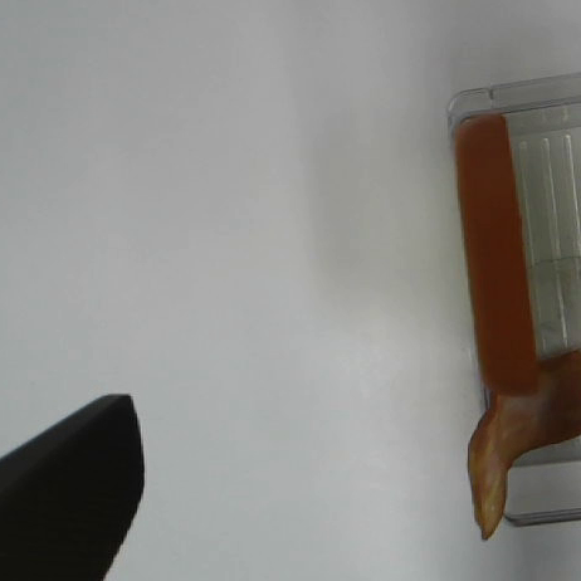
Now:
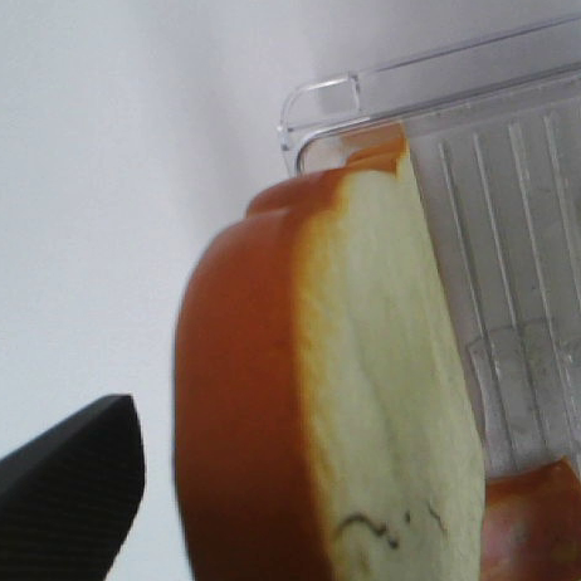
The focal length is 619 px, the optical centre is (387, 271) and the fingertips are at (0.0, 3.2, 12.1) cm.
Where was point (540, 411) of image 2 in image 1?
[565, 318]
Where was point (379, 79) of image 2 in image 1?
[503, 93]
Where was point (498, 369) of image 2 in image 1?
[540, 288]
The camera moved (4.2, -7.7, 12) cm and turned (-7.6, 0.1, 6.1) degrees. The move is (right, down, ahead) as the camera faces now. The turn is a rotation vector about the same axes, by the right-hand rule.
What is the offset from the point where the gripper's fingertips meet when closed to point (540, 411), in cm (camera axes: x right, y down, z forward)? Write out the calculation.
Same point in image 1: (565, 318)
Lens distortion: small
Corrected for the turn = (565, 318) rotated by (7.6, -0.1, -6.1) degrees = (564, 217)
Shift in y = 217 - 411 = -194 px
Pixels from centre = 217 - 271 = -54 px
Depth = (focal length * move down - pixels from centre * move ahead) / shift = (619 * (-7.7) - (-54) * 12) / (-194) = (-4766.3 - (-648)) / (-194) = -4118.3 / (-194) = 21.2 cm
Right of the camera = (x - centre x) * depth / focal length = (540 - 387) * 21.2 / 619 = 5.2 cm
Down from the camera = (y - centre y) * depth / focal length = (411 - 271) * 21.2 / 619 = 4.8 cm
Offset = (right, down, depth) - fingertips = (5.2, 4.8, 21.2) - (0.0, 3.2, 12.1) = (5.2, 1.6, 9.1) cm
Between the fingers? no
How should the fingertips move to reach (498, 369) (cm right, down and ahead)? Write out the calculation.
Same point in image 1: (540, 288)
Lens distortion: small
Corrected for the turn = (540, 288) rotated by (7.6, -0.1, -6.1) degrees = (536, 189)
Shift in y = 189 - 369 = -180 px
Pixels from centre = 189 - 271 = -82 px
Depth = (focal length * move down - pixels from centre * move ahead) / shift = (619 * (-7.7) - (-82) * 12) / (-180) = (-4766.3 - (-984)) / (-180) = -3782.3 / (-180) = 21.0 cm
Right of the camera = (x - centre x) * depth / focal length = (498 - 387) * 21.0 / 619 = 3.8 cm
Down from the camera = (y - centre y) * depth / focal length = (369 - 271) * 21.0 / 619 = 3.3 cm
Offset = (right, down, depth) - fingertips = (3.8, 3.3, 21.0) - (0.0, 3.2, 12.1) = (3.8, 0.1, 8.9) cm
Between the fingers? no
